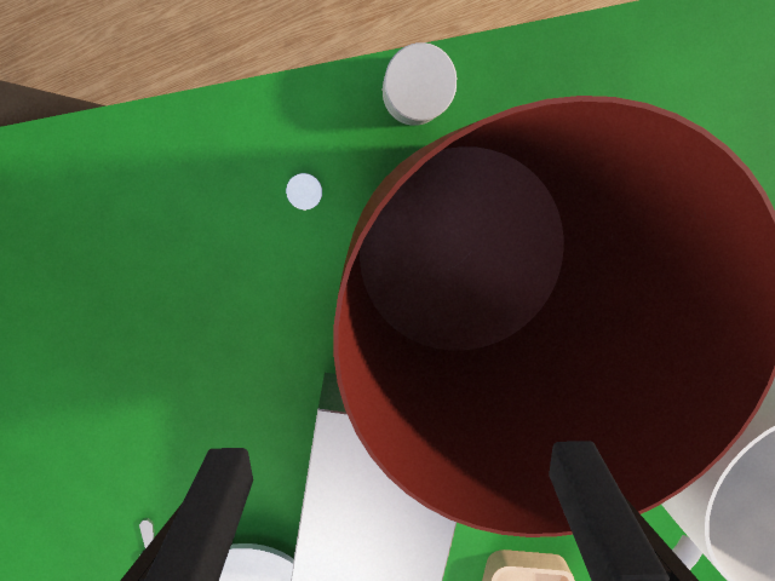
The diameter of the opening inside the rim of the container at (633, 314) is 12.9 cm.
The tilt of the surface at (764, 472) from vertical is 6 deg.
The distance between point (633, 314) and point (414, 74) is 14.9 cm.
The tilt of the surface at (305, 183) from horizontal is 0 deg.
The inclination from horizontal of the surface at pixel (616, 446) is 90 deg.
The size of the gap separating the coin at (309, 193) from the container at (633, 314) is 2.5 cm.
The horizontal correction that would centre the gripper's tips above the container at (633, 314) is 5.2 cm.
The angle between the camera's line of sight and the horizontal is 75 deg.
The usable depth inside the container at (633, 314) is 14.4 cm.
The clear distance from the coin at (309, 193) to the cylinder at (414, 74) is 5.3 cm.
